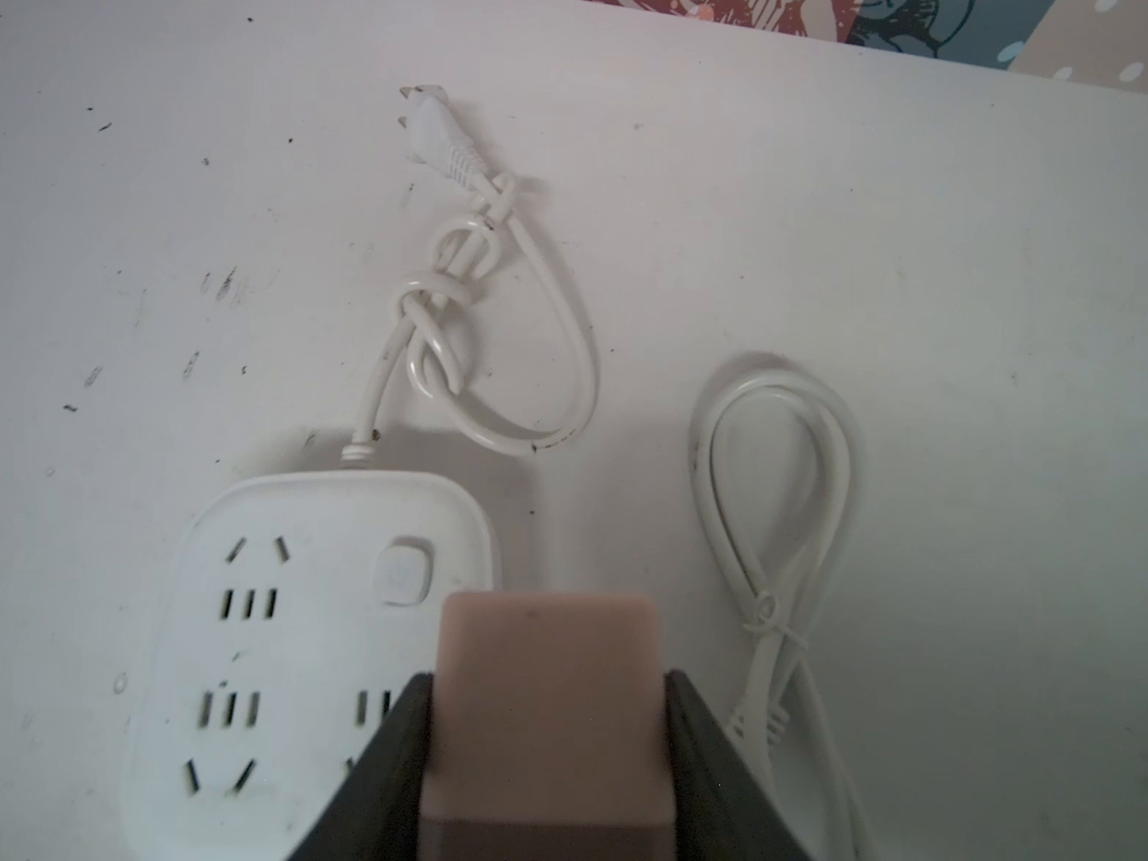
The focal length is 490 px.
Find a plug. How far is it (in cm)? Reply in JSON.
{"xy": [441, 147], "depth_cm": 21.4}
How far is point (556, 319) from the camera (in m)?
0.207
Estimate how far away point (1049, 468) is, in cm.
18.0
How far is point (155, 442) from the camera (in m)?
0.191
